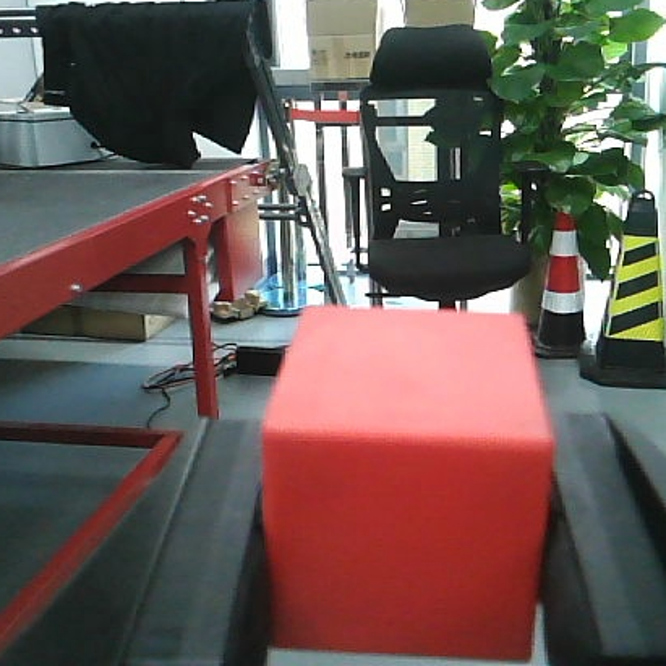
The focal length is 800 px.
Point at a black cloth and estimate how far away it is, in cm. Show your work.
Location: (145, 75)
Opposite edges: (47, 87), (253, 82)
Apparent size = √((253 − 47)² + (87 − 82)²) = 206 px
Physical size ≈ 58.7 cm
Distance = focal length × physical size ÷ apparent size = 800 × 58.7 ÷ 206 = 228.0 cm
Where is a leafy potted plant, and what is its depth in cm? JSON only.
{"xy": [572, 68], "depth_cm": 276.4}
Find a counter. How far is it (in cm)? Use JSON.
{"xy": [39, 277], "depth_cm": 131.5}
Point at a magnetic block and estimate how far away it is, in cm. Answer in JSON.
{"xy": [409, 490], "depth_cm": 8.7}
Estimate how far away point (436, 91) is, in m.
2.802
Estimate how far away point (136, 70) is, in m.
2.201
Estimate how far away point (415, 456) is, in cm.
8.5
